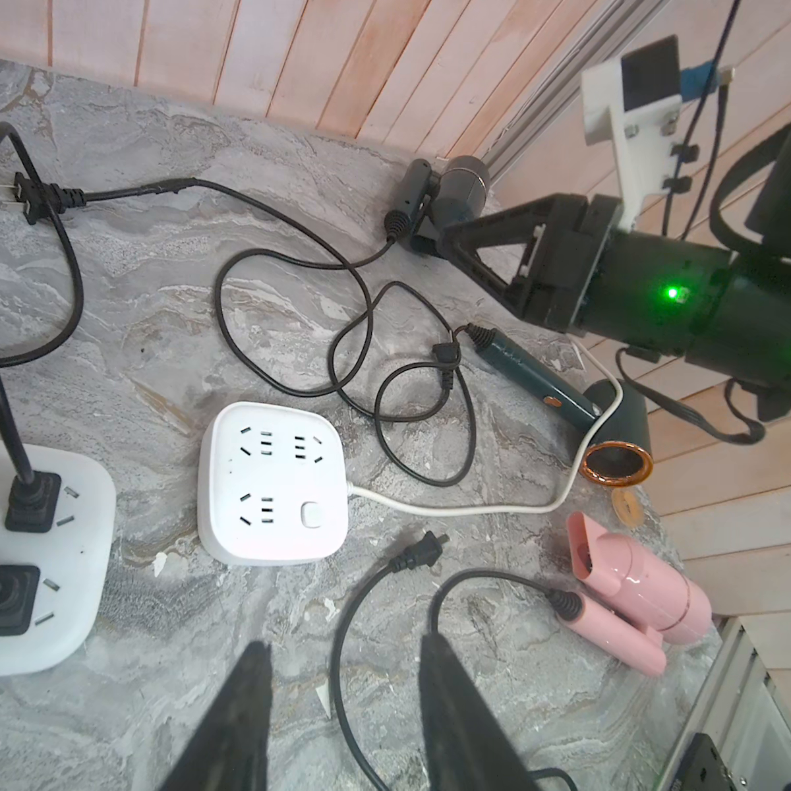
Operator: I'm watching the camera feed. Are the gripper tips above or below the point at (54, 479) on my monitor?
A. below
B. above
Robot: A. below
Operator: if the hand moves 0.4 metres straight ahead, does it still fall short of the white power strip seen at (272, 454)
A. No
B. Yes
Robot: A. No
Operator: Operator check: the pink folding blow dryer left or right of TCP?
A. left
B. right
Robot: B. right
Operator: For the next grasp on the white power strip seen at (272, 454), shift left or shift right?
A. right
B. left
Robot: B. left
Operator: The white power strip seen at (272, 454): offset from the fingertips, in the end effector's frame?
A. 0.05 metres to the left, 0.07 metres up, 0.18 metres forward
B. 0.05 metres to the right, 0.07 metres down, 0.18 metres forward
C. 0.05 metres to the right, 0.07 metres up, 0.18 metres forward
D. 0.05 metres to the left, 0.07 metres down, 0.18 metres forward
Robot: D. 0.05 metres to the left, 0.07 metres down, 0.18 metres forward
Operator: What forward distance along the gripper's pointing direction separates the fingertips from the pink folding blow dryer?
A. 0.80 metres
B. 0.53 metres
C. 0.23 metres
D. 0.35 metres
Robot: C. 0.23 metres
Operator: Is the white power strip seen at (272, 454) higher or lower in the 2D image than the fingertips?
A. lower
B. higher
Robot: B. higher
